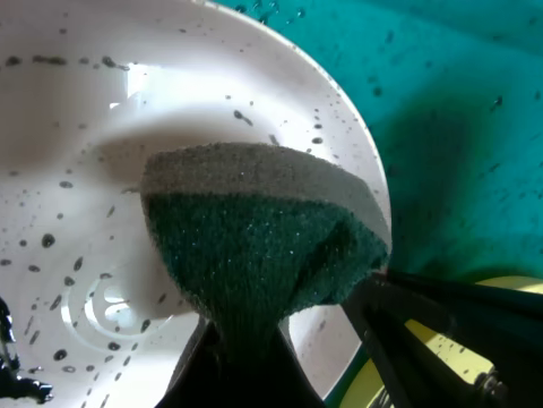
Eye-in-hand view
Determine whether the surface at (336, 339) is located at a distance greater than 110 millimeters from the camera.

Yes

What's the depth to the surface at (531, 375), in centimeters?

About 10.6 centimeters.

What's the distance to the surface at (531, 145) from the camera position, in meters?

It's roughly 0.184 meters from the lens.

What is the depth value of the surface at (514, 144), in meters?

About 0.179 meters.

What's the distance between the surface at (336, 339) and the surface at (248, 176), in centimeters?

Estimated: 11.1 centimeters.

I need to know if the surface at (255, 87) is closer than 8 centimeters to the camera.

No

